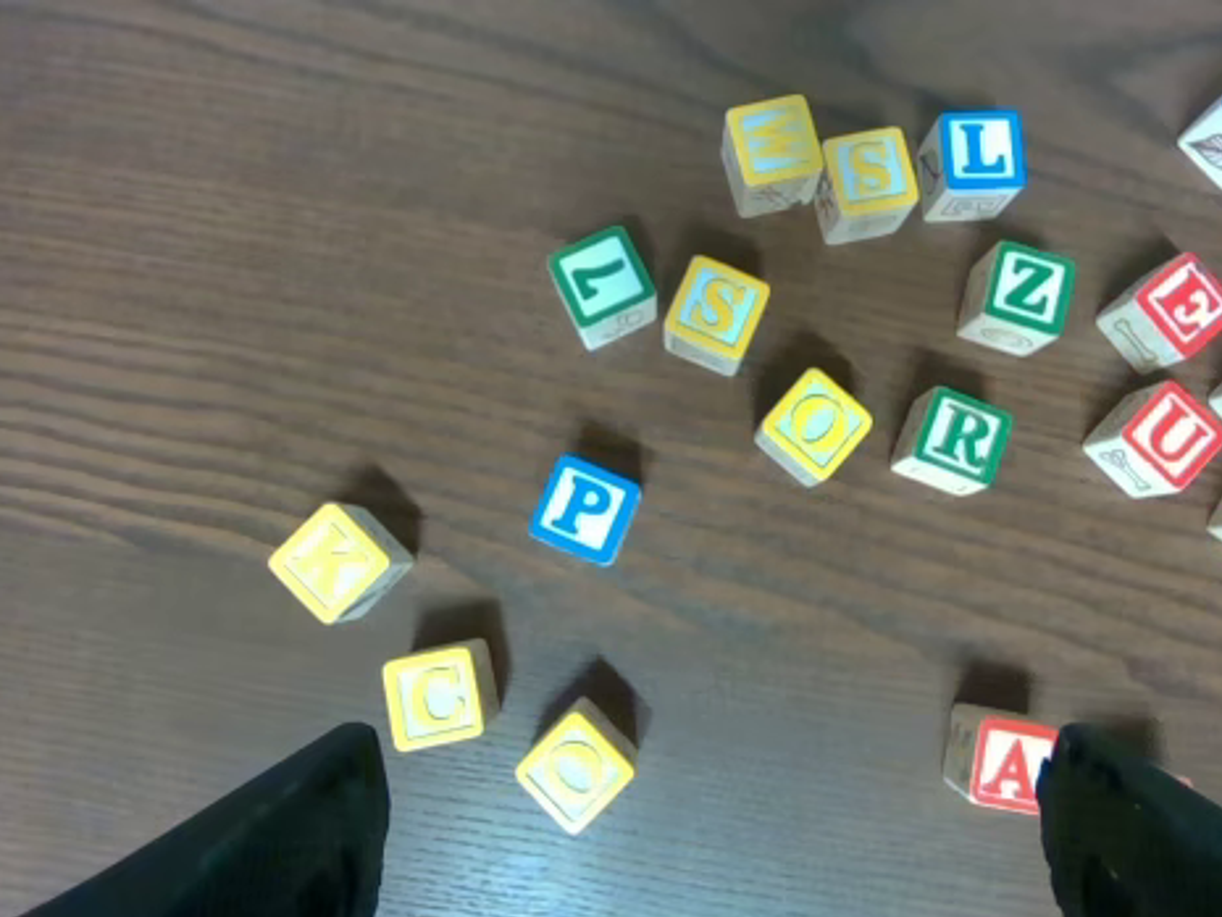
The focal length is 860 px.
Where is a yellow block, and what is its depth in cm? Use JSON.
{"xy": [442, 684], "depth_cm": 28.4}
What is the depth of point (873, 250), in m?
0.338
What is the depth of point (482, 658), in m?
0.304
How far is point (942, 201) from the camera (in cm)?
32.1
